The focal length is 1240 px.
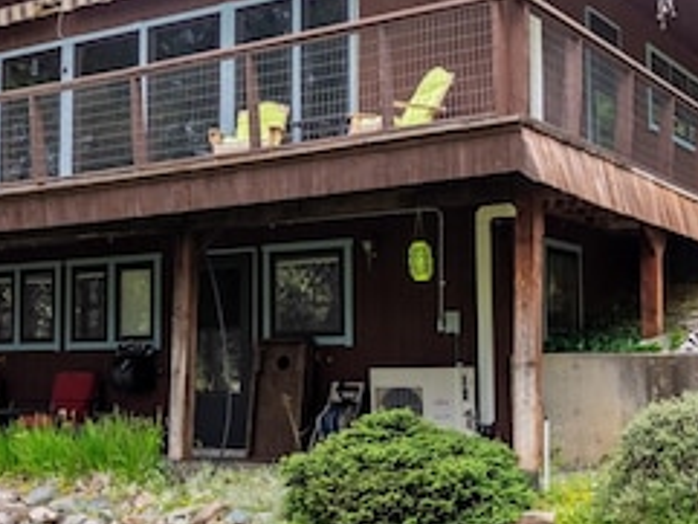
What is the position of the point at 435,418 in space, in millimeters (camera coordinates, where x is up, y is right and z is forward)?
(-1329, 724, 10749)

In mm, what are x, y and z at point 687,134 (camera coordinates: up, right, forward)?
(1220, 3193, 12029)

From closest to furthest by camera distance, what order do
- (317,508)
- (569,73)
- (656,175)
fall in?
(317,508) < (569,73) < (656,175)

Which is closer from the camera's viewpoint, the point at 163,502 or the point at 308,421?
the point at 163,502

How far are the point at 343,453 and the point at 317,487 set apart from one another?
0.28 meters

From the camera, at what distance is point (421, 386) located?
1084 cm

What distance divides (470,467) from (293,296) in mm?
4527

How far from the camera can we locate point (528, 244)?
8.67m

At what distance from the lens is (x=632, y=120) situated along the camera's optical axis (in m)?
10.1

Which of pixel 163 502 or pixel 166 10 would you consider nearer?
pixel 163 502

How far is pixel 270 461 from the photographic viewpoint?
1104 centimetres

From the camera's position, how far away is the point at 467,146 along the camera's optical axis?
8375 millimetres

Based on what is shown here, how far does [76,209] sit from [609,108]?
177 inches

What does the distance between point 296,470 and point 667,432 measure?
225cm

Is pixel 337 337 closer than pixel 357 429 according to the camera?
No

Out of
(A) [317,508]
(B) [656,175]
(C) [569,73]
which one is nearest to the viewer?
(A) [317,508]

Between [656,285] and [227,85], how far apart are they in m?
3.96

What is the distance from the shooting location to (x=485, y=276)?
1077 centimetres

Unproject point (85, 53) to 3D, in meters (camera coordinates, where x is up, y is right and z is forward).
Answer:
(2.25, -2.85, 13.08)

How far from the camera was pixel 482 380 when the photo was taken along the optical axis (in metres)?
10.7

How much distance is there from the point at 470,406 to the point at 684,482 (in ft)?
13.8

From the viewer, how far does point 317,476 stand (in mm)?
7576

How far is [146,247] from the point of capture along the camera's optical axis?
12735 mm
